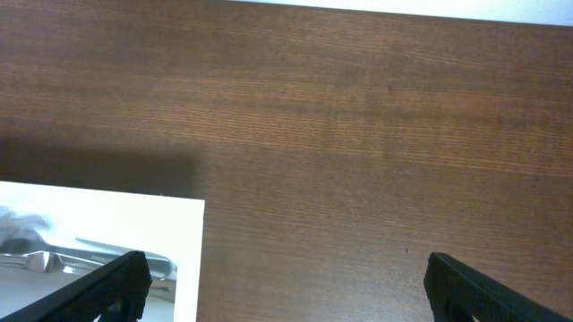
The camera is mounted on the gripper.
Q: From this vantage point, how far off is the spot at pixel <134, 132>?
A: 11.8 in.
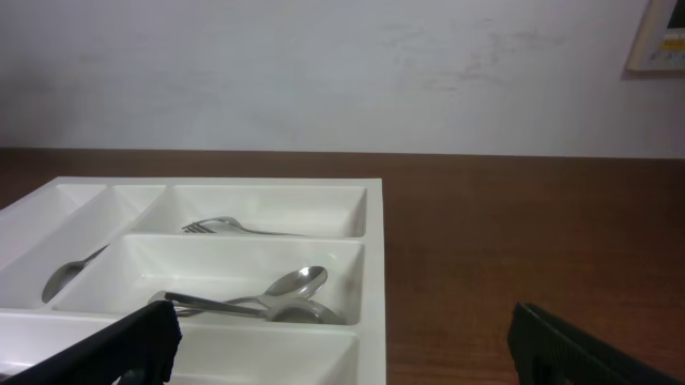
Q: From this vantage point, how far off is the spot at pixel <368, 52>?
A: 21.5 in.
